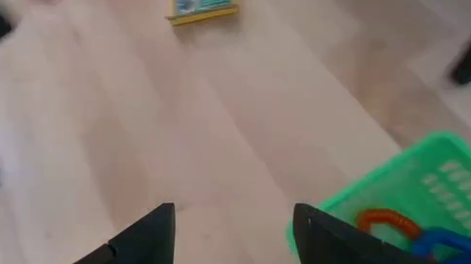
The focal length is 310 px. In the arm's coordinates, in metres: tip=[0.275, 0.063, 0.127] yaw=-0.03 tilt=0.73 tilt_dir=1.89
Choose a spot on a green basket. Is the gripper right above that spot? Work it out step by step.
Green basket: pixel (423, 199)
Spot straight below the gripper: (278, 246)
Offset right in the picture ≈ 0.102 m
Offset up in the picture ≈ 0.030 m
Picture right, in the arm's axes = (cos(yaw), sin(yaw)) = (cos(-0.03), sin(-0.03)) = (1.000, -0.030)
Picture up, in the arm's axes = (-sin(yaw), cos(yaw)) = (0.030, 1.000)
Move = offset right * picture right + offset up * picture up = 0.102 * (1.000, -0.030) + 0.030 * (0.030, 1.000) = (0.103, 0.027) m
Goal = tip + move = (0.275, 0.063) + (0.103, 0.027) = (0.378, 0.090) m
Distance to move = sqrt(0.103^2 + 0.027^2) = 0.106 m
Lined up (within 0.02 m)? 0.106 >= 0.02, so no
